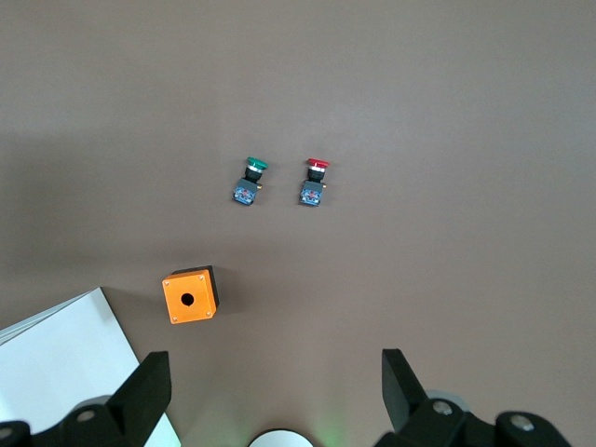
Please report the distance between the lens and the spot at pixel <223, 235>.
65.6 centimetres

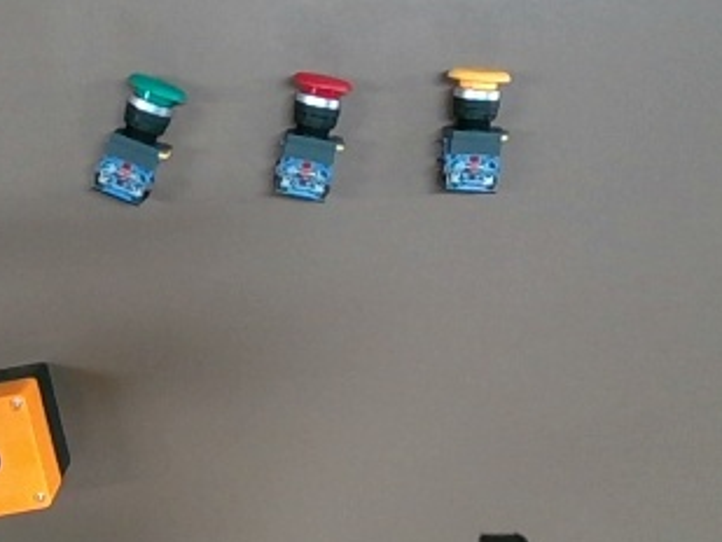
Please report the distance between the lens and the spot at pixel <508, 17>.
59.2 centimetres

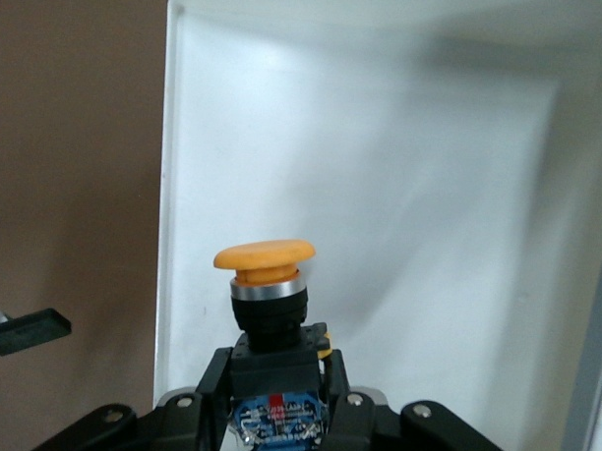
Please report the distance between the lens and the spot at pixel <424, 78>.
20.7 centimetres

